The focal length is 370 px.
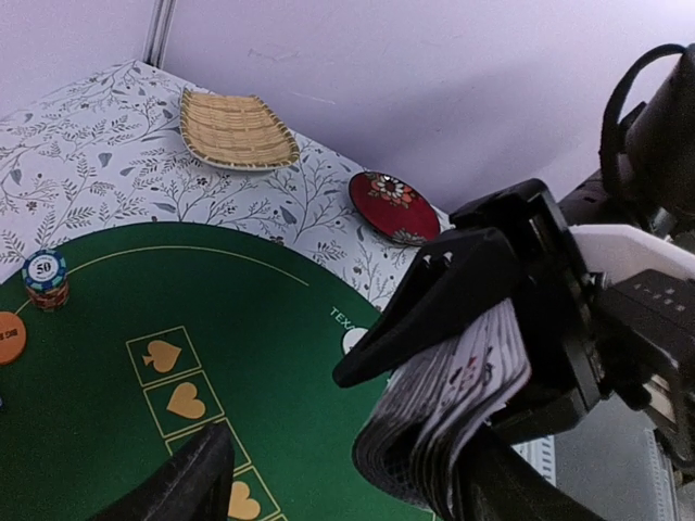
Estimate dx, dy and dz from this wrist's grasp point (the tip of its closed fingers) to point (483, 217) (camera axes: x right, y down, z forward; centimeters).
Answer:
(5.5, -6.7, 4.5)

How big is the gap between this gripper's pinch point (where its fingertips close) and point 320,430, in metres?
0.228

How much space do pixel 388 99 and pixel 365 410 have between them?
507 millimetres

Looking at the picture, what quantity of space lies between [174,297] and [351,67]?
0.482 metres

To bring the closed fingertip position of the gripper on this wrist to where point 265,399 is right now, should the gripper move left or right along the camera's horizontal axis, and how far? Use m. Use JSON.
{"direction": "left", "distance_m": 0.068}

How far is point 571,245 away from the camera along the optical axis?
120 millimetres

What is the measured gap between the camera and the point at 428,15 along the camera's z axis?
1.630 feet

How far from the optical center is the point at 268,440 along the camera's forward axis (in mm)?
272

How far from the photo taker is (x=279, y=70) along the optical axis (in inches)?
24.07

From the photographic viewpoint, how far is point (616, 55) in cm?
44.1

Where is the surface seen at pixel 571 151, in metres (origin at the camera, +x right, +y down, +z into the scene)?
(0.417, -0.192, 0.574)

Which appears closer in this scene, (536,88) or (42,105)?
(42,105)

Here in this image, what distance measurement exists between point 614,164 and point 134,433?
13.40 inches

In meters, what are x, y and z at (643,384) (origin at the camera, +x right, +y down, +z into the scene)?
(0.080, 0.034, 0.072)

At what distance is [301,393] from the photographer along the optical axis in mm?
314

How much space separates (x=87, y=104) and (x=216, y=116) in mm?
210

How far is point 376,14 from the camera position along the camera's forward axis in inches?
20.26

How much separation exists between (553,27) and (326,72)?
397mm

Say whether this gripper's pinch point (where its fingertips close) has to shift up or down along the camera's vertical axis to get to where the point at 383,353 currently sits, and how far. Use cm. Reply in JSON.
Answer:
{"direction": "up", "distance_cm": 1.8}

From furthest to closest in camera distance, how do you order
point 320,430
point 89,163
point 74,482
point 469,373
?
point 89,163, point 320,430, point 74,482, point 469,373

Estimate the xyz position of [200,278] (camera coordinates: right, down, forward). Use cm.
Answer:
(-14.2, 2.2, 34.6)

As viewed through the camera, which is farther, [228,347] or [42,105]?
[42,105]

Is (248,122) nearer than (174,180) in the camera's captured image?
No

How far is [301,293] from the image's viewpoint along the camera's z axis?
0.390 m

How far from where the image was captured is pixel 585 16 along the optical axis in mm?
419

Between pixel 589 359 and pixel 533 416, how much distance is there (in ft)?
0.101

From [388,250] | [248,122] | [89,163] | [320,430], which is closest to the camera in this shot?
[320,430]
